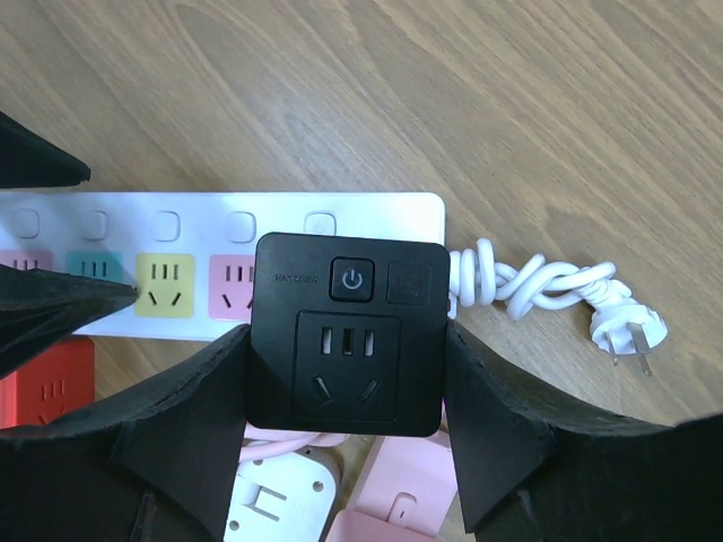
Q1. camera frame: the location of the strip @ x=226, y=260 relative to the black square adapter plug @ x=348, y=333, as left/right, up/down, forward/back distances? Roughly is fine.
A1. Left: 66 millimeters, up: 25 millimeters, forward: 98 millimeters

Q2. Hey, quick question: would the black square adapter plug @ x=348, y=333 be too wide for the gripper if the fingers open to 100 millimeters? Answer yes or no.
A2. No

